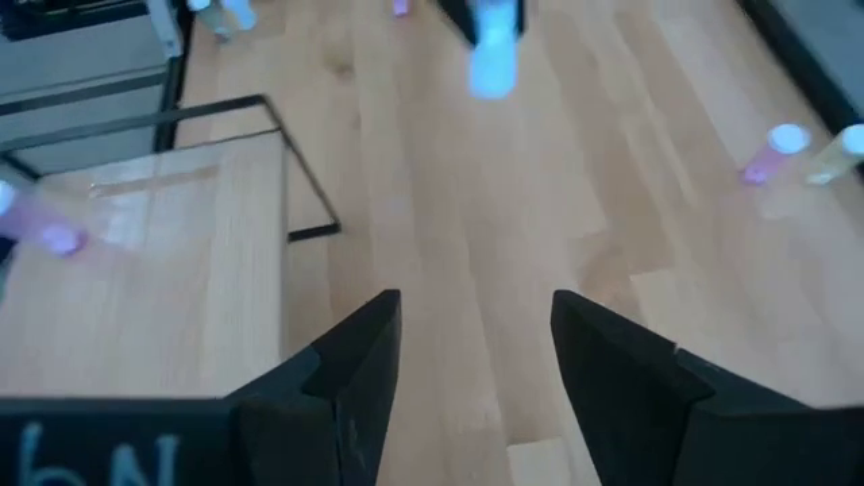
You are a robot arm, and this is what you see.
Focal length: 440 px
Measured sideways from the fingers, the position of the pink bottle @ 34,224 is 26.5 cm to the left.
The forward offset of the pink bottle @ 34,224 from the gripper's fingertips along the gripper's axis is 16.5 cm.
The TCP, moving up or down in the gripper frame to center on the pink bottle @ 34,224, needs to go 3.2 cm down.
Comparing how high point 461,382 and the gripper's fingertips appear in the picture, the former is lower.
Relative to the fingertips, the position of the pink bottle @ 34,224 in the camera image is higher.
